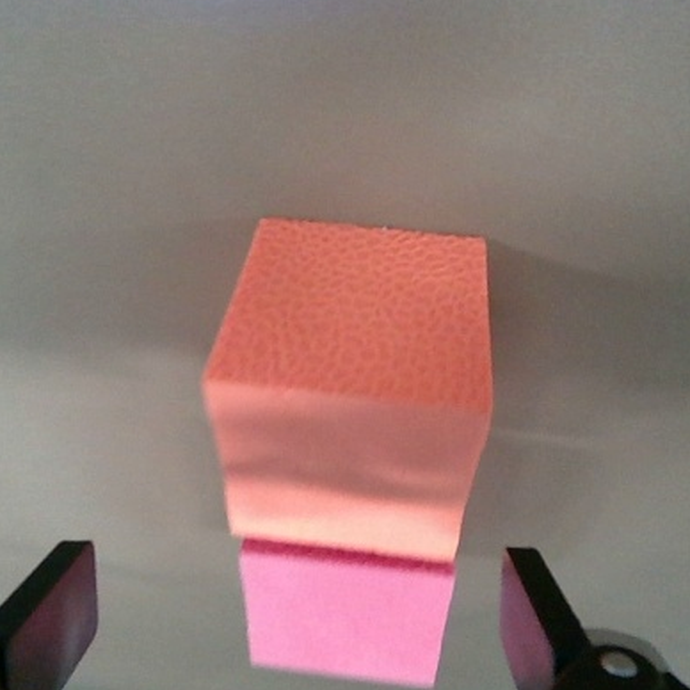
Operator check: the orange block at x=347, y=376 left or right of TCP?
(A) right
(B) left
(A)
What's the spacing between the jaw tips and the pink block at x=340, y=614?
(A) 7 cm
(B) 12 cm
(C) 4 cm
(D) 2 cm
(C)
